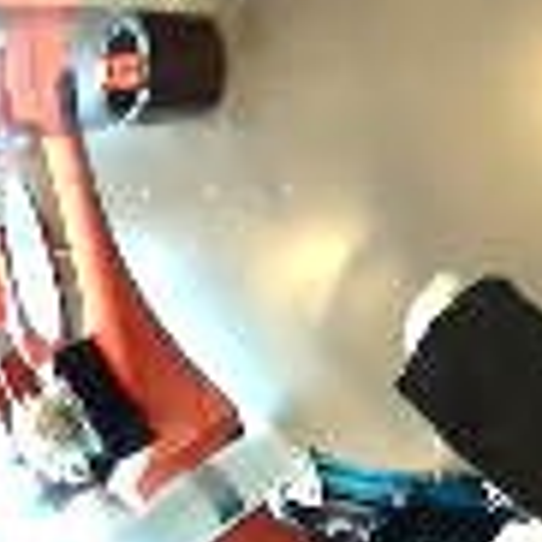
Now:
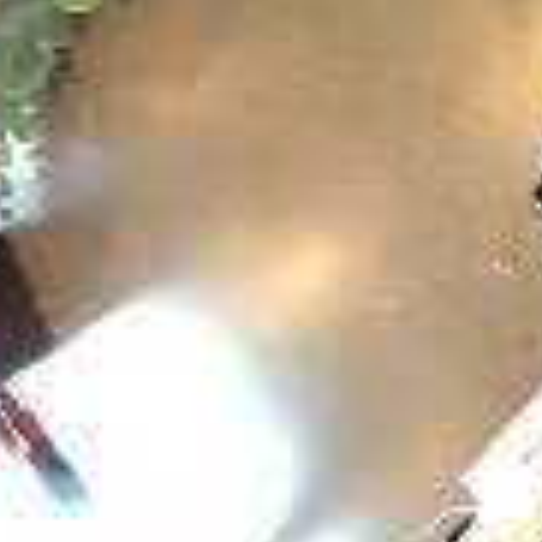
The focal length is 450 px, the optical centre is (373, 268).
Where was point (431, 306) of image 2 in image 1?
out of view
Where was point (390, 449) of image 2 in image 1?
[539, 0]
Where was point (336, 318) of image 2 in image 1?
out of view
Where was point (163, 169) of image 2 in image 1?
out of view
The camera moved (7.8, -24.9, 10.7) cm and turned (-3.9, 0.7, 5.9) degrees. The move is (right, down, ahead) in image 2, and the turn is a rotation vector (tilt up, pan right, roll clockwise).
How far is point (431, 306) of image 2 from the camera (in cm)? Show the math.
Match in image 1: out of view, so can't triangulate
Depth by eye ≈ 10.1 cm
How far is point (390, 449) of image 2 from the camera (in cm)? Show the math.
Match in image 1: (539, 0)
Lens distortion: too large to triangulate
Depth by eye ≈ 12.9 cm
